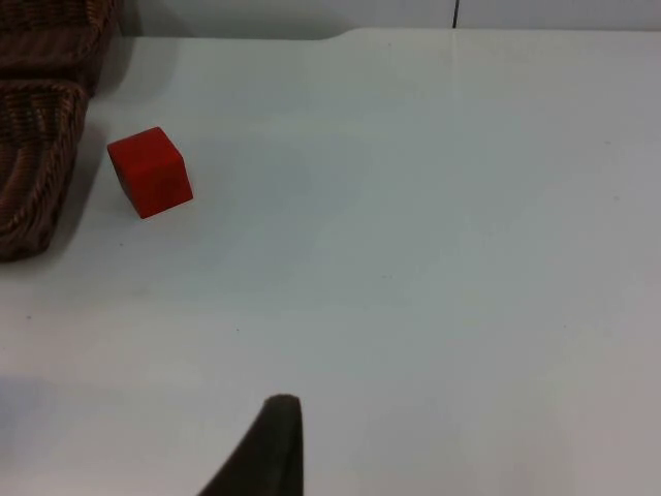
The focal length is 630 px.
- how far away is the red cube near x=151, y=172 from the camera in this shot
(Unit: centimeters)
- roughly 51.5 centimeters
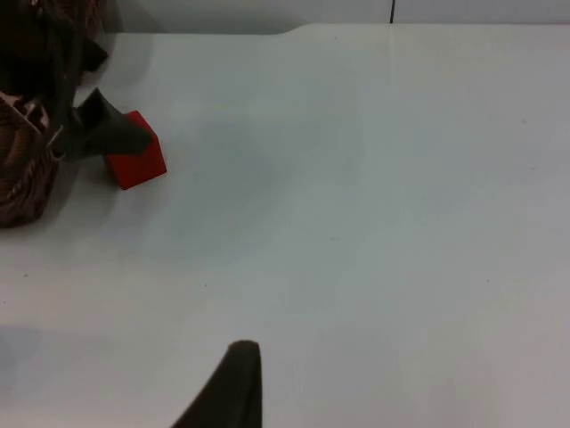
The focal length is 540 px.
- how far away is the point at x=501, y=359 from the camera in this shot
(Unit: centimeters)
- roughly 41.8 centimeters
